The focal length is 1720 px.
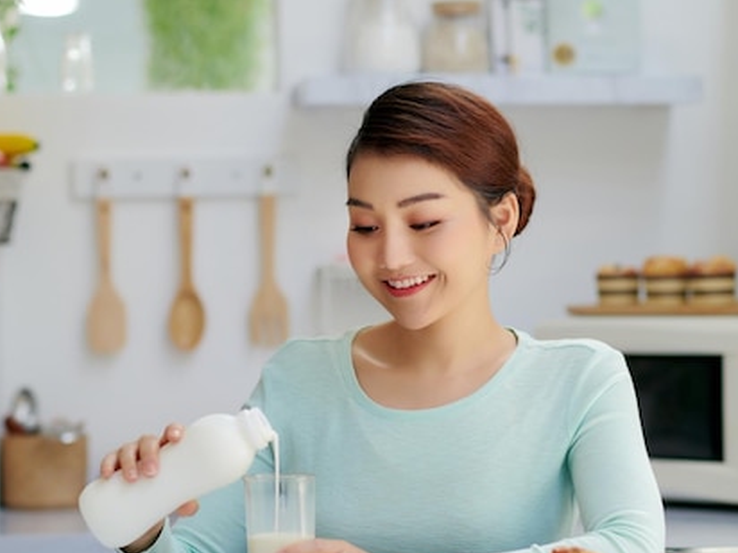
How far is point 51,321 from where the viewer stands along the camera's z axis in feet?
10.7

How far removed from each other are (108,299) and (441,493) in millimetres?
1585

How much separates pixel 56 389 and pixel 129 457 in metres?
1.75

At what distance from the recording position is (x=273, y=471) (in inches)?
74.6

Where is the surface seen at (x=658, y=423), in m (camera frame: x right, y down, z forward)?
(0.50, 0.25, 2.97)

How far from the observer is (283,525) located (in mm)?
1559

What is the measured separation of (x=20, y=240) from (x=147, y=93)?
0.37 meters

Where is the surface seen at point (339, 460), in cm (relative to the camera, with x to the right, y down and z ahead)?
(-3, 20, 181)

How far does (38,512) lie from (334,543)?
1.60m

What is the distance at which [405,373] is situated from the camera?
186 centimetres

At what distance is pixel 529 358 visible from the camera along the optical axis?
184 centimetres

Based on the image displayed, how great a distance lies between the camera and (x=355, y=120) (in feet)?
10.8

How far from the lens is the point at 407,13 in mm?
3259

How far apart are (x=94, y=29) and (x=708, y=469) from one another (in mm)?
1467

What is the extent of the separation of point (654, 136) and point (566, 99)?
28 cm

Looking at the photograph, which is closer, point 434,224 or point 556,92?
point 434,224

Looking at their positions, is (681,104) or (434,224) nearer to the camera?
(434,224)

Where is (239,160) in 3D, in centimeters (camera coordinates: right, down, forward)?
(-25, -22, 328)

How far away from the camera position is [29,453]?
10.2 feet

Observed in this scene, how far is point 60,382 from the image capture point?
3.25 metres

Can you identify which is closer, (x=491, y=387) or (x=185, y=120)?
(x=491, y=387)
